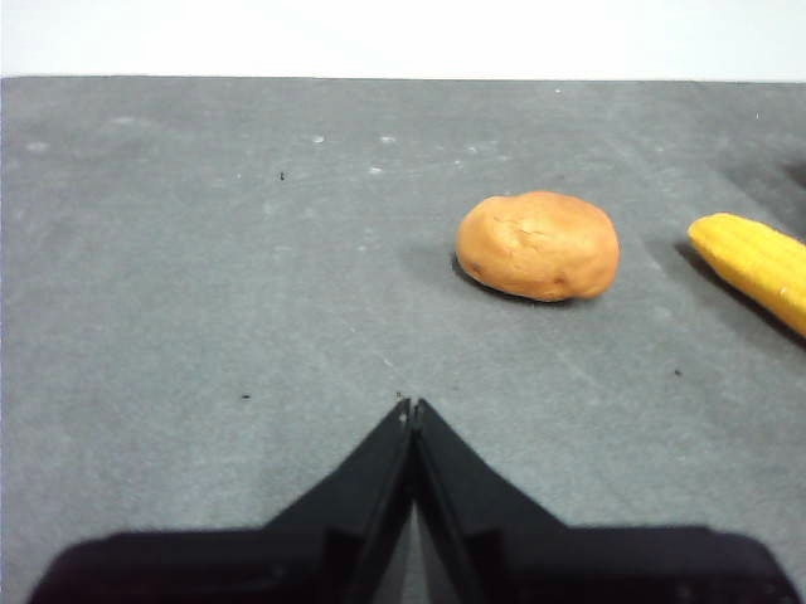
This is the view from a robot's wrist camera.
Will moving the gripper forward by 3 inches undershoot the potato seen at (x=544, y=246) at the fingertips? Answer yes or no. yes
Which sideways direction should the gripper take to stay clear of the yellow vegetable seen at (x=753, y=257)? left
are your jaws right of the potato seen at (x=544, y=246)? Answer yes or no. no
